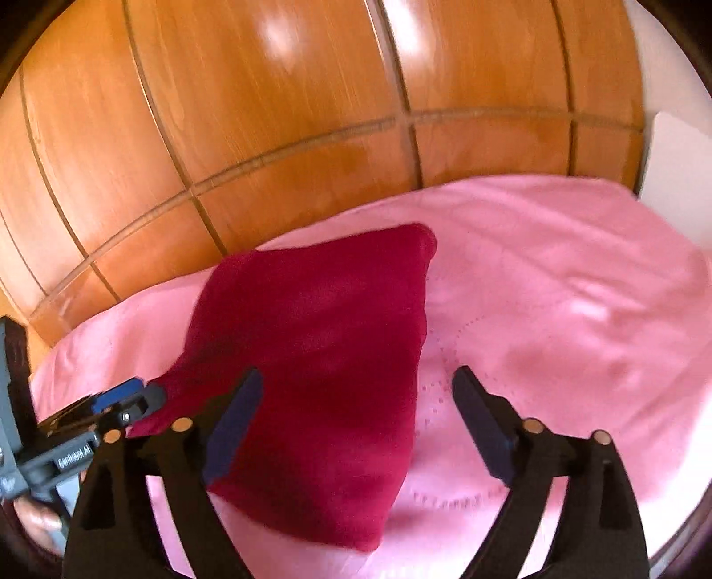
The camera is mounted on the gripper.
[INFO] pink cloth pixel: [556, 312]
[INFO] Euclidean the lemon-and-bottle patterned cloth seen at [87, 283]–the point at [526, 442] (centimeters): no lemon-and-bottle patterned cloth visible
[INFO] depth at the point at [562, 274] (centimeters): 22.8
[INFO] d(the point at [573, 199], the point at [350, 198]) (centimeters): 38.7
